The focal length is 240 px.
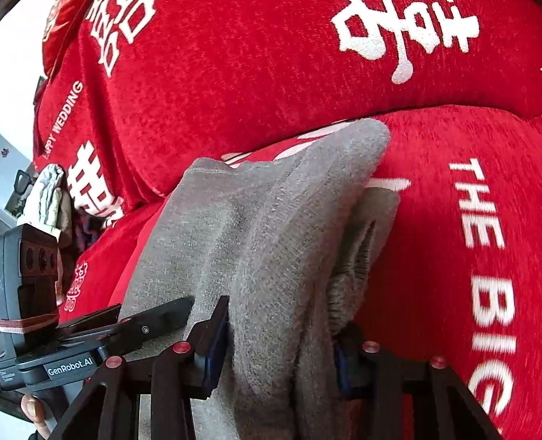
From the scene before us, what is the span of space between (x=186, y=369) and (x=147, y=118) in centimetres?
41.2

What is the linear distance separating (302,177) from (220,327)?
85mm

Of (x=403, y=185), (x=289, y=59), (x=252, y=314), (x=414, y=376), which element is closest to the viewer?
(x=414, y=376)

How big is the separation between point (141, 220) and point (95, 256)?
0.191 meters

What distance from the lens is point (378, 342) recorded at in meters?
0.117

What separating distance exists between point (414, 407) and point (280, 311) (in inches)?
2.63

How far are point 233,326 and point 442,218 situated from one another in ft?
0.532

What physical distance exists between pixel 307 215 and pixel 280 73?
233 mm

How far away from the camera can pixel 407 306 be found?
12.2cm

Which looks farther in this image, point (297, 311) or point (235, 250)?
point (235, 250)

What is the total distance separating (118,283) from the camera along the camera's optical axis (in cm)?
39.4

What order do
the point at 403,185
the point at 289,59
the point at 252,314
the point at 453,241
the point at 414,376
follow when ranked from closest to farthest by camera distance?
the point at 414,376
the point at 252,314
the point at 453,241
the point at 403,185
the point at 289,59

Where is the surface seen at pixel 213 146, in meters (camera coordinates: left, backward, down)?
(0.096, -0.377, -0.124)

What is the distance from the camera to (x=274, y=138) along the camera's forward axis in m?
0.351

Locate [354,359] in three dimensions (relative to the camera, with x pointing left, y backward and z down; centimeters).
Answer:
(-3.1, -7.1, 5.0)

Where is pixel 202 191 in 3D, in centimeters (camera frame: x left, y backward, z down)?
(6.4, -21.5, -2.7)

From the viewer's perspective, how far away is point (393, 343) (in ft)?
0.368

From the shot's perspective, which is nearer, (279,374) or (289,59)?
(279,374)

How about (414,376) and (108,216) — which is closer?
(414,376)

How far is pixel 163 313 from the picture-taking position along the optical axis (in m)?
0.131

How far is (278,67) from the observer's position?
9.68 inches

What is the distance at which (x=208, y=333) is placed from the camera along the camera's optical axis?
86mm

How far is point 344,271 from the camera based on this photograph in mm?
101
